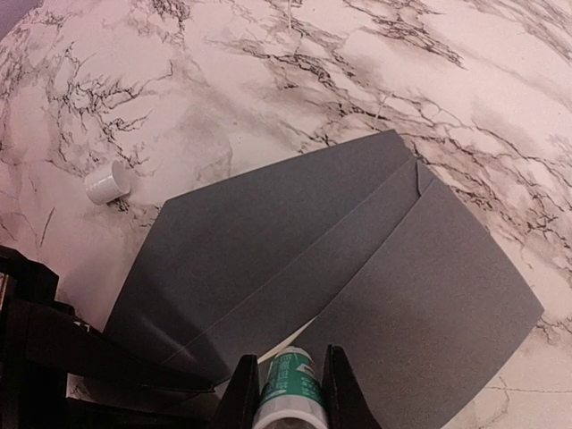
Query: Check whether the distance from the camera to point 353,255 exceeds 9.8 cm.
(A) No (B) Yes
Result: B
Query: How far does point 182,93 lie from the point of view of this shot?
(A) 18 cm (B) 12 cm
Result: A
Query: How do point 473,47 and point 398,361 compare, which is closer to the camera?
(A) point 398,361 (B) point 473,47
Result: A
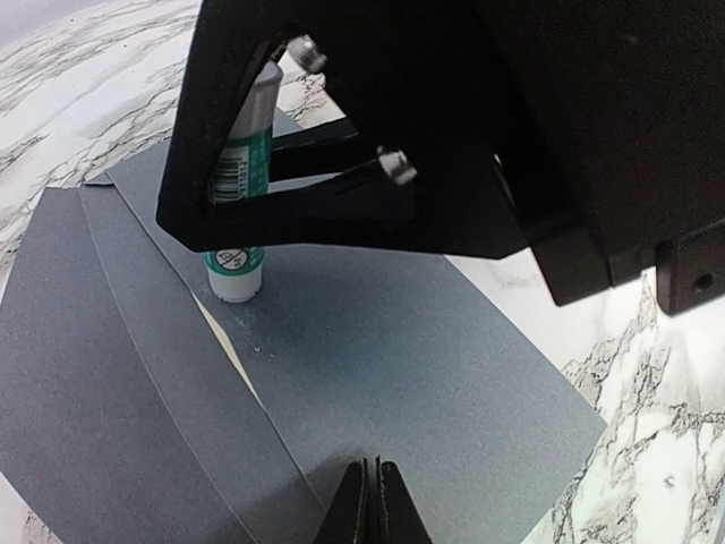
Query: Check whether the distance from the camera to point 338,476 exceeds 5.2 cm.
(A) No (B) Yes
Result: B
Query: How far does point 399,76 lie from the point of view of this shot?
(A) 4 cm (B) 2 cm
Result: A
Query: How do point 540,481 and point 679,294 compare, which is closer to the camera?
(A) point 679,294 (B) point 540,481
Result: A
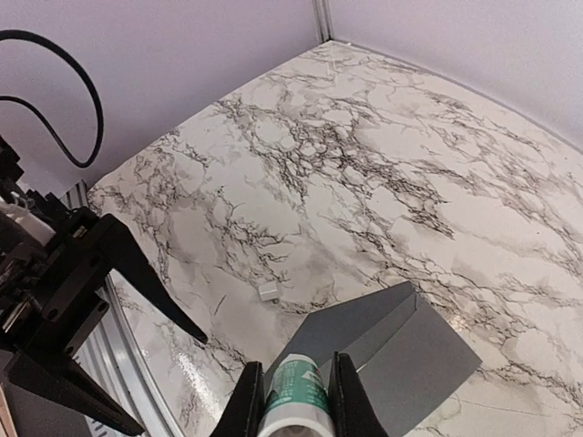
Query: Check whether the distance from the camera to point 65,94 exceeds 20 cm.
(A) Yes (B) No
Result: A
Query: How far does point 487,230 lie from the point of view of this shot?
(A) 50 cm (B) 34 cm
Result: B
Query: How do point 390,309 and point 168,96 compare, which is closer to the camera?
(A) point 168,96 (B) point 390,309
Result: B
